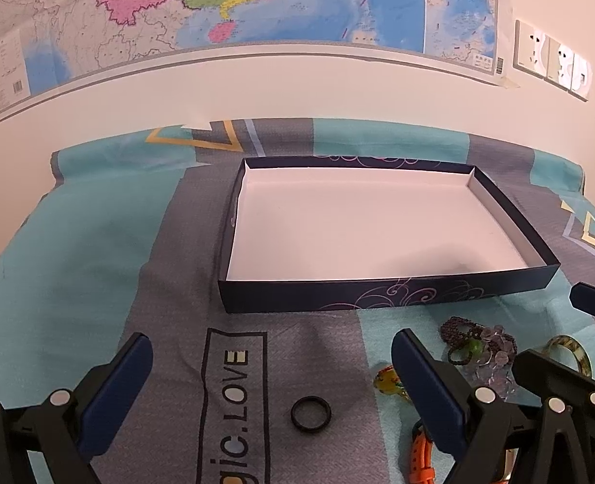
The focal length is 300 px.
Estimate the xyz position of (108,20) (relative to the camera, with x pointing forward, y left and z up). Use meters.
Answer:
(0.268, 0.256, 0.321)

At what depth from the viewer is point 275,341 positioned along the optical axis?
18.2 centimetres

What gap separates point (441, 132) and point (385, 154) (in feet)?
0.345

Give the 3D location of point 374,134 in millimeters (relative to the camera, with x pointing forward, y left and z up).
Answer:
(395, -111, 152)

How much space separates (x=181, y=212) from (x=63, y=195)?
229 millimetres

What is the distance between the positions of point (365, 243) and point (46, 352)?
279mm

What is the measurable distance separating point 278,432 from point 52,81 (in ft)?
1.818

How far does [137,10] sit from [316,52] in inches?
10.16

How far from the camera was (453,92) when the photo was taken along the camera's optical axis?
370mm

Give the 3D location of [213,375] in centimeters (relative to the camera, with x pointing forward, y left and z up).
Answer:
(16.0, 4.9, -8.0)

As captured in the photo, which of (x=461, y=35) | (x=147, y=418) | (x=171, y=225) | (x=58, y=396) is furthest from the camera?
(x=461, y=35)

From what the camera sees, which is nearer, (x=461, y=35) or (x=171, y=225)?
(x=171, y=225)

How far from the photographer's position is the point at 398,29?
1.031 ft

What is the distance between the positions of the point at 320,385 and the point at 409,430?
0.200ft

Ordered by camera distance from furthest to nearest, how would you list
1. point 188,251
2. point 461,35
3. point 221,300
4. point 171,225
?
point 461,35
point 171,225
point 188,251
point 221,300

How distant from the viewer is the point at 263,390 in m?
0.156

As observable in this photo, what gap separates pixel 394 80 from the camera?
363 mm

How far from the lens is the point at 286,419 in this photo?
14.2 centimetres

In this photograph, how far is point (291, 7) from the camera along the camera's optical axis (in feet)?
0.971

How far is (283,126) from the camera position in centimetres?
38.7

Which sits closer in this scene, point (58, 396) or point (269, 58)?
point (58, 396)

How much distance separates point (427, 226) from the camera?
27.6 cm

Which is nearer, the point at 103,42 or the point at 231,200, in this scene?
the point at 231,200
